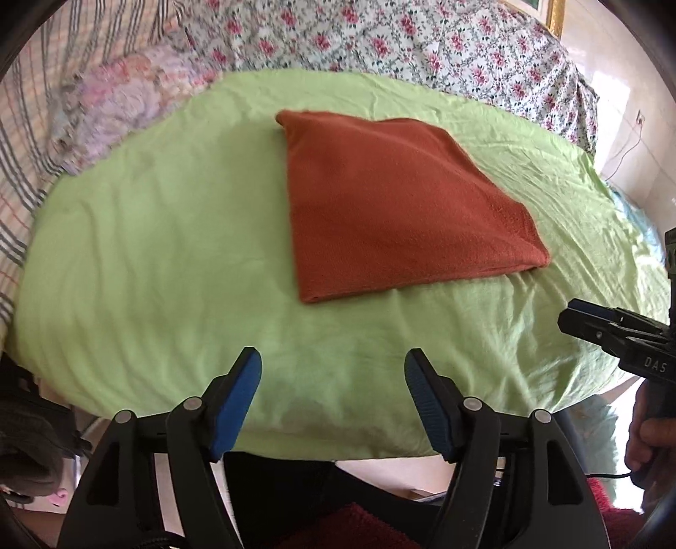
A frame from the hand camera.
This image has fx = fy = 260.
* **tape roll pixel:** Tape roll not found.
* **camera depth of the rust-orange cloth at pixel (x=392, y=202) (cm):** 19.9
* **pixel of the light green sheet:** (x=168, y=236)
